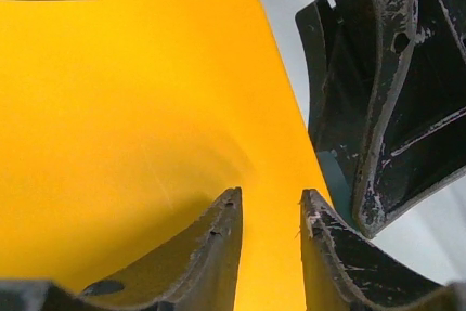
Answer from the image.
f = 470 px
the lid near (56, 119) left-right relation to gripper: left
